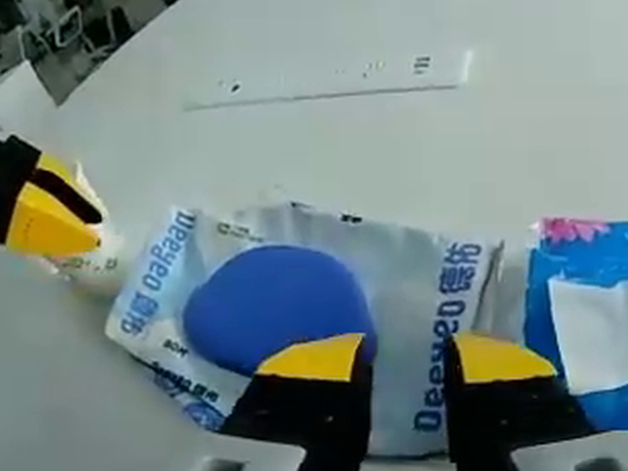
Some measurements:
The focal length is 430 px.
The 3D distance between the point at (200,246) and the point at (545,189) comes to 0.215 metres.
Seen from the camera, the point at (545,189) lies at a depth of 0.215 metres.
How much farther the point at (200,246) is than the point at (539,137) from the camera: 0.036 metres.
The distance from the camera to the point at (202,234) is 0.281 metres.
